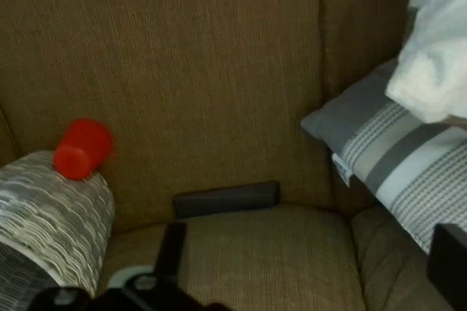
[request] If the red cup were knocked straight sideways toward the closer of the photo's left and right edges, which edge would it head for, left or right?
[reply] left
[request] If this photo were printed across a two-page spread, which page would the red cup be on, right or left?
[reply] left
